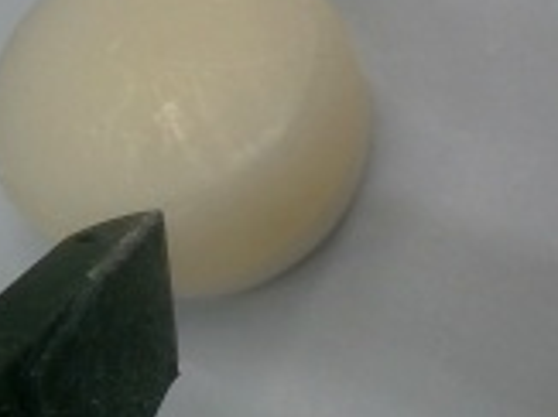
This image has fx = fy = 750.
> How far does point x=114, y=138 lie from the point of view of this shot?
~0.126 meters
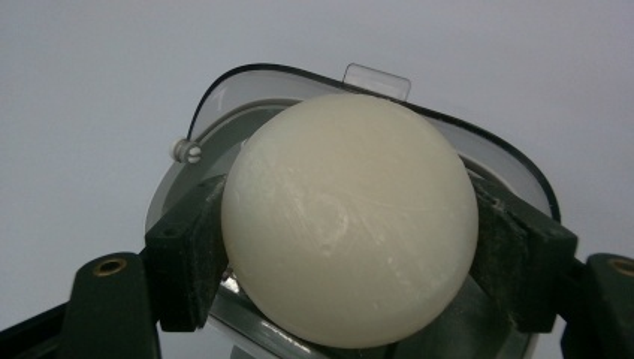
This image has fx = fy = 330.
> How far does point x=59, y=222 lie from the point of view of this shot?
~0.187 meters
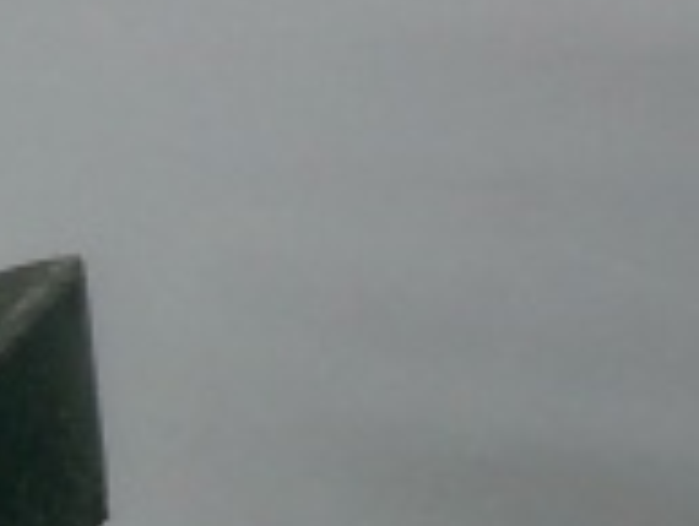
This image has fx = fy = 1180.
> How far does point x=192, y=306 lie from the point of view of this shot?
~0.160 meters
